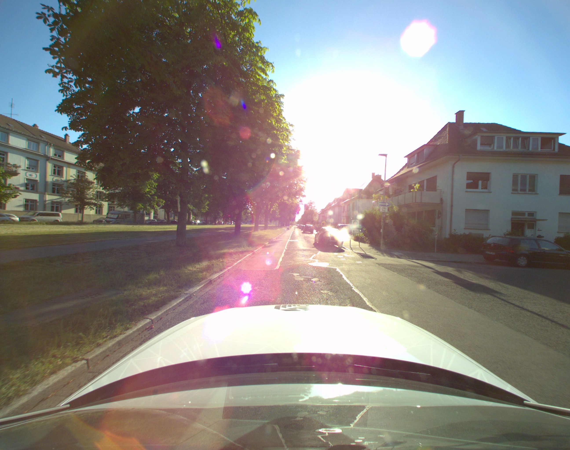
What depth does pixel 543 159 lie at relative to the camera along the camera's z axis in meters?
15.5

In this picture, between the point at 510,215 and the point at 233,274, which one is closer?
the point at 233,274

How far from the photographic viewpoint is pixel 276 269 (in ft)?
24.1

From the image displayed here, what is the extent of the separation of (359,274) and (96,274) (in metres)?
7.04

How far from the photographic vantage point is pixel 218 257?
343 inches

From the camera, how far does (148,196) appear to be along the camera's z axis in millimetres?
38996

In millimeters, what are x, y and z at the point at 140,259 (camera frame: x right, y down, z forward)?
(-5037, 1201, 7238)

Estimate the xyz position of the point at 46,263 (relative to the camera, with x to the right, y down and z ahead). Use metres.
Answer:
(-6.55, 1.05, 5.76)

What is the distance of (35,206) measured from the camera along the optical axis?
35.5m

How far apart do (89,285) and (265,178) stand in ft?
50.8

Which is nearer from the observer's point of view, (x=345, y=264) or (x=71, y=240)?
(x=345, y=264)

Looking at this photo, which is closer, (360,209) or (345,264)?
(345,264)

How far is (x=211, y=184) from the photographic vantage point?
13103 mm

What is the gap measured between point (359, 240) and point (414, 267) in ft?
48.3

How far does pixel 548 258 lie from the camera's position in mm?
10216

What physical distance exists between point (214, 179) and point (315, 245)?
8204 mm

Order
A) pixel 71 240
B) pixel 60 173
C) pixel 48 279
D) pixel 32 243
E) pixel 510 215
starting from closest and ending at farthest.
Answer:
pixel 48 279, pixel 32 243, pixel 71 240, pixel 510 215, pixel 60 173

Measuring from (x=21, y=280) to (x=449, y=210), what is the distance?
69.1 ft

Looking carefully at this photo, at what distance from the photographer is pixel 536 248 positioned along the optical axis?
1019 centimetres

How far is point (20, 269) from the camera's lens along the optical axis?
5.12 meters

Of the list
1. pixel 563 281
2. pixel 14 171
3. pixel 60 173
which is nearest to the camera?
pixel 563 281

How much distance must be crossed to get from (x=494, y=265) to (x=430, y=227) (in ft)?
17.1

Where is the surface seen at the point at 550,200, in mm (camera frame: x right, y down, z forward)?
(19217, -1724, 15673)
